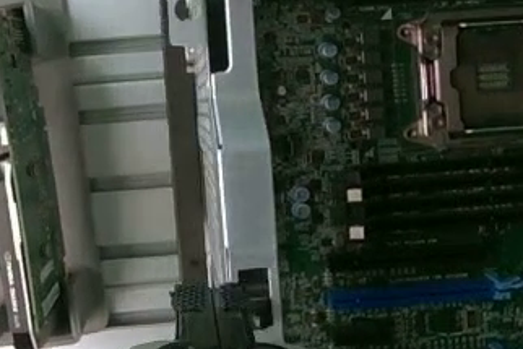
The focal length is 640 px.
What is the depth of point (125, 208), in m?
0.371
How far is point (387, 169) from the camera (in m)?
0.352
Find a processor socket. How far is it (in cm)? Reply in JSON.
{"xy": [494, 75], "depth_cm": 35.1}
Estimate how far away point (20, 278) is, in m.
0.292
